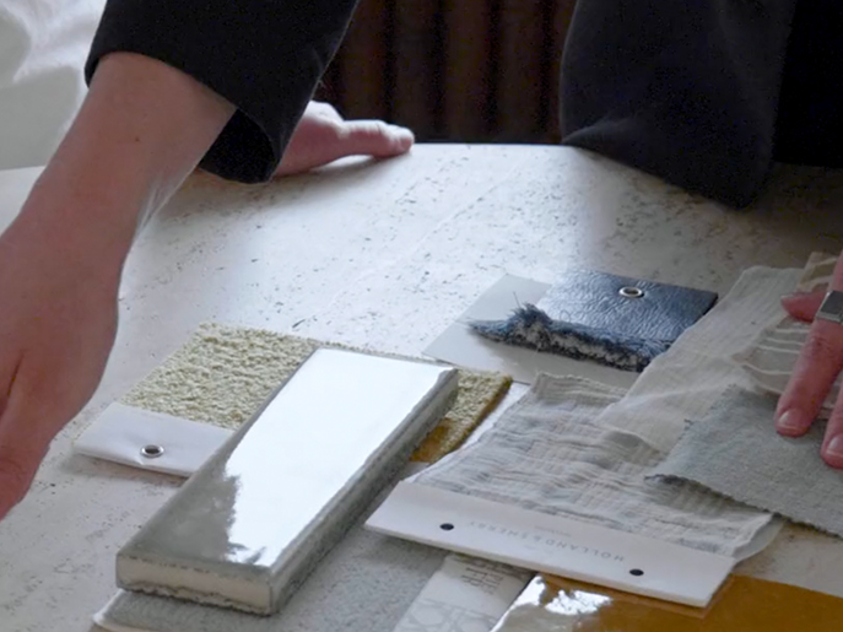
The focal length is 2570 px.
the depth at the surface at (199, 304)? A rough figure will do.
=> 1311 millimeters.
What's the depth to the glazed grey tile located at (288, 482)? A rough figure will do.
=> The camera is 1071 millimeters from the glazed grey tile located at (288, 482).
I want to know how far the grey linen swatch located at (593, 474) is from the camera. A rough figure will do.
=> Looks like 1099 millimeters.
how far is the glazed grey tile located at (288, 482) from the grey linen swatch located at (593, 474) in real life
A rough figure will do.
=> 134 millimeters or so.
